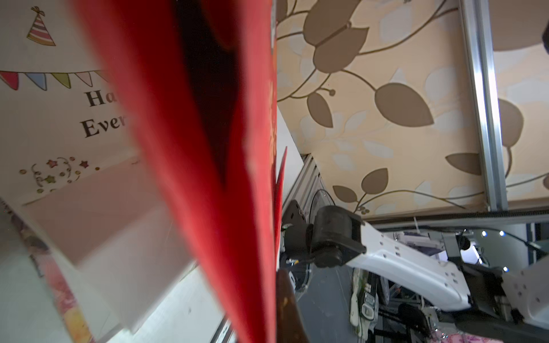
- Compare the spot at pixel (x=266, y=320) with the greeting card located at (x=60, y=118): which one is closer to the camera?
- the spot at pixel (x=266, y=320)
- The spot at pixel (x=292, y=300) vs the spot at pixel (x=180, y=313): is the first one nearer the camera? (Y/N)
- Y
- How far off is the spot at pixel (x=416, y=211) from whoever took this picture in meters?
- 0.58m
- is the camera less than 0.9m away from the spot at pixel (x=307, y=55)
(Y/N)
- Y
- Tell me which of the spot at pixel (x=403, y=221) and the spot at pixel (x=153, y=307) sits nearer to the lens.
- the spot at pixel (x=153, y=307)
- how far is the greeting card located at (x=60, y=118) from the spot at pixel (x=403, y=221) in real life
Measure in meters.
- 0.74m
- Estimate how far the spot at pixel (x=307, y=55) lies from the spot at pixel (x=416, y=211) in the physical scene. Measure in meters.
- 0.53m
